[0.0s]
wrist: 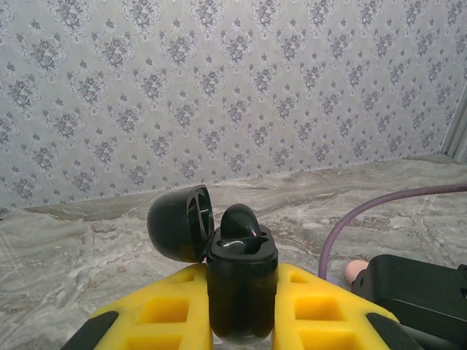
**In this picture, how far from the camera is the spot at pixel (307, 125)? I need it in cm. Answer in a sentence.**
Seen from the camera, the spot at pixel (307, 125) lies at a depth of 70.4 cm.

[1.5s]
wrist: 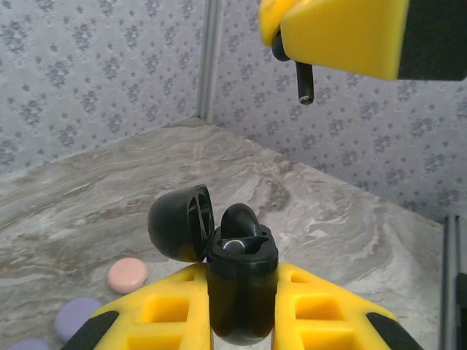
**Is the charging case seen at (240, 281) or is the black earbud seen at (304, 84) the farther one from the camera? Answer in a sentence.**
Of the two, the charging case seen at (240, 281) and the black earbud seen at (304, 84), the farther is the black earbud.

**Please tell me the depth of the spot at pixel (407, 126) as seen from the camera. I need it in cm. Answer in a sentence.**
The spot at pixel (407, 126) is at a depth of 64.0 cm.

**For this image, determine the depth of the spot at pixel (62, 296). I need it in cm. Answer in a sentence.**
The depth of the spot at pixel (62, 296) is 34.5 cm.

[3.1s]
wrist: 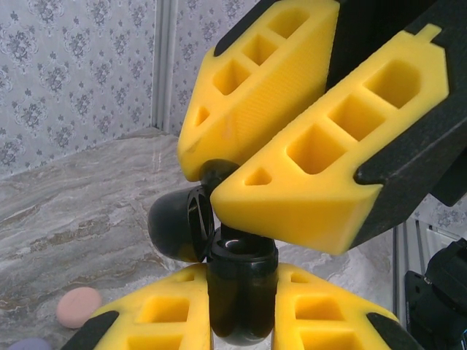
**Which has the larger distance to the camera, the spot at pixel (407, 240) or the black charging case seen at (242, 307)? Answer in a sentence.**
Ranking the spot at pixel (407, 240) and the black charging case seen at (242, 307) by depth, the farther comes out as the spot at pixel (407, 240).

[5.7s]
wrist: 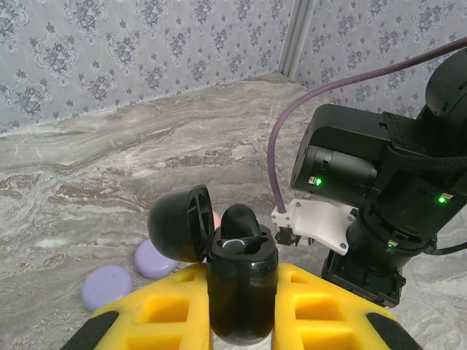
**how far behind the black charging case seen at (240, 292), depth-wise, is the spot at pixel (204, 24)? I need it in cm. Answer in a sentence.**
The additional distance from the camera to the spot at pixel (204, 24), beyond the black charging case seen at (240, 292), is 54.6 cm.

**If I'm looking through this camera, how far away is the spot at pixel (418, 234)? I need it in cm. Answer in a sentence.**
The spot at pixel (418, 234) lies at roughly 21.8 cm from the camera.

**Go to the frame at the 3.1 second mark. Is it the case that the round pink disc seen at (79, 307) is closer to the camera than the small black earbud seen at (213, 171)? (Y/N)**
N

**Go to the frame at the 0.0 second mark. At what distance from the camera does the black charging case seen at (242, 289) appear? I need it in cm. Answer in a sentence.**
Along the camera's viewing axis, the black charging case seen at (242, 289) is 7.1 cm out.

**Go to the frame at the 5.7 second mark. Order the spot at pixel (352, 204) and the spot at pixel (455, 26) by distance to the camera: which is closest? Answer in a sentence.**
Out of the spot at pixel (352, 204) and the spot at pixel (455, 26), closest to the camera is the spot at pixel (352, 204).

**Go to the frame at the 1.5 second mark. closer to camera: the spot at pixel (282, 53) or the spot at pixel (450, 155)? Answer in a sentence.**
Between the spot at pixel (282, 53) and the spot at pixel (450, 155), the one more in the foreground is the spot at pixel (282, 53).

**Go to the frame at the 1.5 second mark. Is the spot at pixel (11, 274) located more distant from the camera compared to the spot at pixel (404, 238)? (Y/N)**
N

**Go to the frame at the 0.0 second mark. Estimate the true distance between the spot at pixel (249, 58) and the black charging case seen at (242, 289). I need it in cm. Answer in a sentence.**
The estimated distance from the black charging case seen at (242, 289) to the spot at pixel (249, 58) is 58.9 cm.

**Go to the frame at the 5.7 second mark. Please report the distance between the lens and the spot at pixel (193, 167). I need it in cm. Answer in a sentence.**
Looking through the camera, the spot at pixel (193, 167) is about 47.0 cm away.

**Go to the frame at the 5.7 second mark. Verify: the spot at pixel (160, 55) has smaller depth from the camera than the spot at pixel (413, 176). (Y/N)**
N

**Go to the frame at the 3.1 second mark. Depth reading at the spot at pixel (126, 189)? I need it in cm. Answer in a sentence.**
The spot at pixel (126, 189) is at a depth of 58.1 cm.

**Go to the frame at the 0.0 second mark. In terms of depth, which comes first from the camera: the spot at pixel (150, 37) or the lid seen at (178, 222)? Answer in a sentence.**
Between the spot at pixel (150, 37) and the lid seen at (178, 222), the one that comes first in depth is the lid seen at (178, 222).

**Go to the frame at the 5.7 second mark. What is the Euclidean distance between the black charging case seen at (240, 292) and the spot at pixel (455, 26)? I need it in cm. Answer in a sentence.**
The segment joining the black charging case seen at (240, 292) and the spot at pixel (455, 26) has a length of 72.4 cm.

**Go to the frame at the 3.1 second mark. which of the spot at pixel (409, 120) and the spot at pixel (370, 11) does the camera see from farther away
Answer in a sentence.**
Of the pair the spot at pixel (409, 120) and the spot at pixel (370, 11), the one farther out is the spot at pixel (370, 11).

